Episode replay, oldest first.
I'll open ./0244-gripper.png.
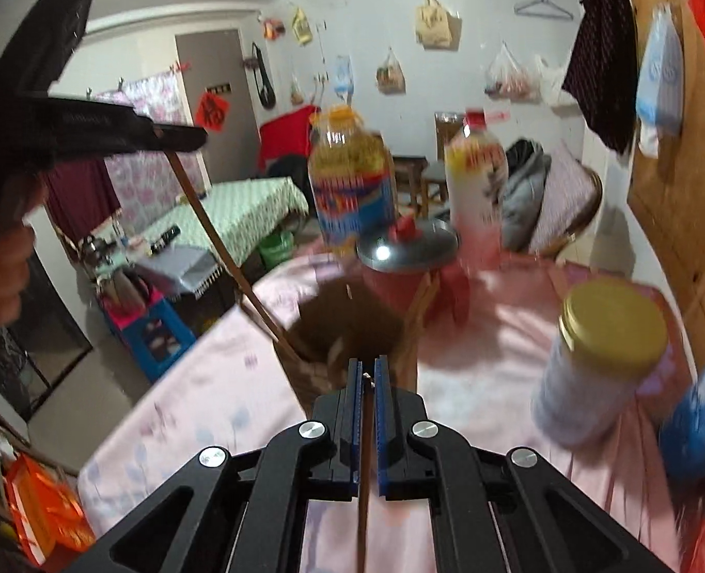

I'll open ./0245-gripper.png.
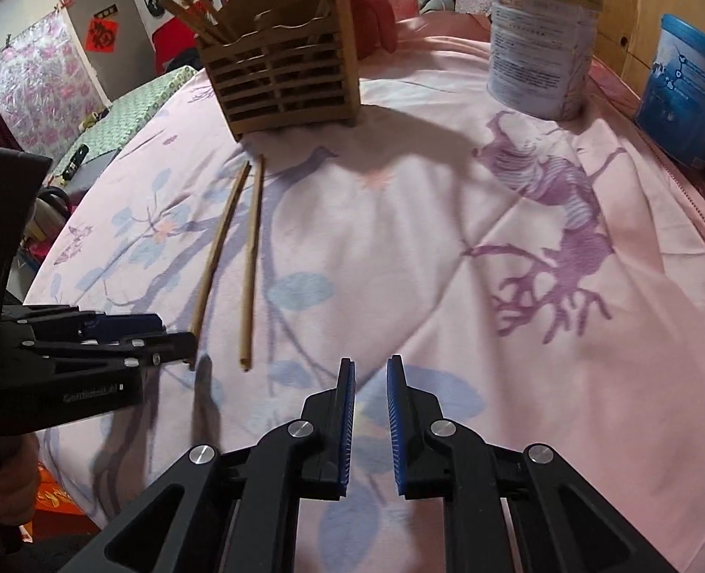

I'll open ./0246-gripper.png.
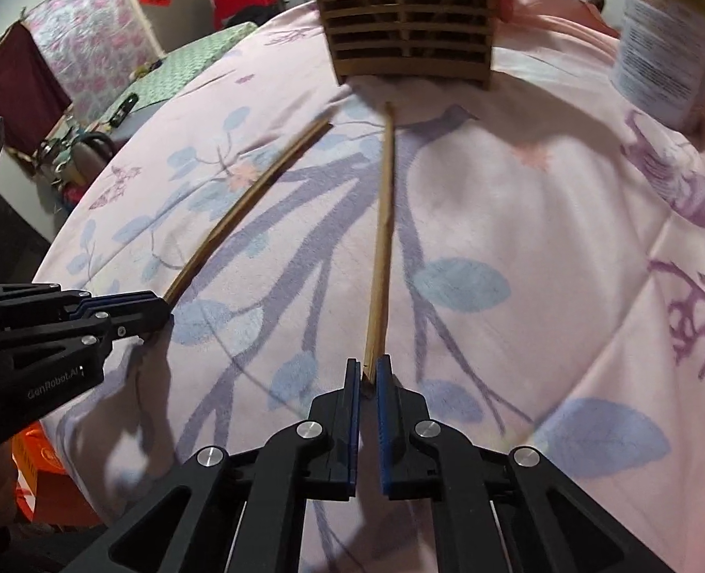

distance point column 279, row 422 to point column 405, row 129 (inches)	8
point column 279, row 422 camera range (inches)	5
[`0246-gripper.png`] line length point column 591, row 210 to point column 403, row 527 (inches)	7
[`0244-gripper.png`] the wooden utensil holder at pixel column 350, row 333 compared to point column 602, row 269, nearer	wooden utensil holder at pixel column 350, row 333
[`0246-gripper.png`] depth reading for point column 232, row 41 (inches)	51
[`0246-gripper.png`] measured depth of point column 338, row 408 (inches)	4
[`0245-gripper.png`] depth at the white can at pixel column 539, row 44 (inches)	8
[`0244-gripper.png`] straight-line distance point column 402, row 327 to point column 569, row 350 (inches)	7
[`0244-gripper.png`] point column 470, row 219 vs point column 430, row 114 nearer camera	point column 470, row 219
